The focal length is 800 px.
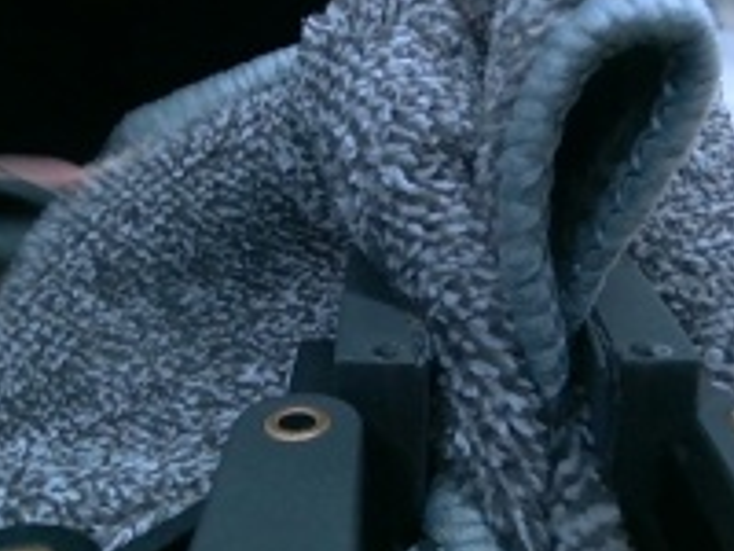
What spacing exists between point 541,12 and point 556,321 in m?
0.030

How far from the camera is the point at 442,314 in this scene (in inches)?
3.15

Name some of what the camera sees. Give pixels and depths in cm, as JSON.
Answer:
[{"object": "cloth", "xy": [225, 247], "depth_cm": 11.4}]

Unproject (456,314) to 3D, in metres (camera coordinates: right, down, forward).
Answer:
(0.009, 0.004, 0.080)

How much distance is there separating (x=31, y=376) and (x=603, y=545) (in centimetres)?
7.1

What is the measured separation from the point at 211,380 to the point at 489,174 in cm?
4.8

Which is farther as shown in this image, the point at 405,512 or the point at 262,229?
the point at 262,229

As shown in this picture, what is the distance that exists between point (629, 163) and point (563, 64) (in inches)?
0.49

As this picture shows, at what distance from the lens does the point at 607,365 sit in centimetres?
7.6

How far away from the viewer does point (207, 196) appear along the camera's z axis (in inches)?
4.48

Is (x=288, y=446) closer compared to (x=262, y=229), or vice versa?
(x=288, y=446)

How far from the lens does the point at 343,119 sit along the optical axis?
0.297 ft

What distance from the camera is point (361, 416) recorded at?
7.6cm

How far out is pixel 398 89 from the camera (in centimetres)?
8.7

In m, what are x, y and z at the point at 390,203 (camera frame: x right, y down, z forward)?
(0.003, -0.008, 0.083)

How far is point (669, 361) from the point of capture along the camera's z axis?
7.2 centimetres

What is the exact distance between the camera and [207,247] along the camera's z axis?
4.47 inches
